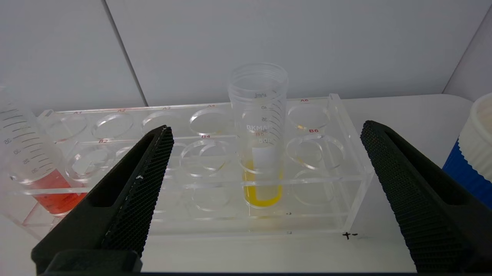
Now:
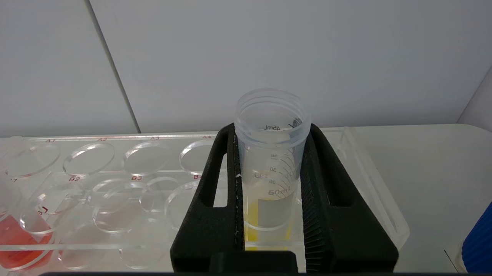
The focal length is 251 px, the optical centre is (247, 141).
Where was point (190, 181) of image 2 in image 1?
[198, 140]
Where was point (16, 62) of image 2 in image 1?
[39, 39]
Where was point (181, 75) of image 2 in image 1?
[188, 50]
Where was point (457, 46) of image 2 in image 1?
[441, 19]
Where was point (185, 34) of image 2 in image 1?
[191, 11]
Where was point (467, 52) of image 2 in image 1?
[451, 25]
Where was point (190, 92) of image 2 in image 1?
[196, 66]
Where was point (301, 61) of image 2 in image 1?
[298, 35]
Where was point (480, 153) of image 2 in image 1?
[457, 119]
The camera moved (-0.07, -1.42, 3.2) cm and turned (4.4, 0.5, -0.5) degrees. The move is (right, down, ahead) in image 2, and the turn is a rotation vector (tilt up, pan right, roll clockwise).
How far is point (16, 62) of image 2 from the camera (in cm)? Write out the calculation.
Same point in image 1: (39, 39)
Lens distortion: small
With the camera's turn undone = (39, 39) rotated by (-4.4, -0.5, 0.5) degrees = (42, 58)
Shift in x = 42 − 16 = 26 px
Pixels from centre = 42 − 247 = -205 px
Depth = (focal length × move right − pixels from centre × move ahead) ÷ shift = (251 × (-0.07) − (-205) × 3.2) ÷ 26 = (-17.57 − (-656)) ÷ 26 = 638.43 ÷ 26 = 24.6 cm
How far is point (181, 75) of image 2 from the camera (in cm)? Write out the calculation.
Same point in image 1: (188, 50)
Lens distortion: small
With the camera's turn undone = (188, 50) rotated by (-4.4, -0.5, 0.5) degrees = (188, 71)
Shift in x = 188 − 181 = 7 px, too small to triangulate
Estimated depth ≈ 26.4 cm
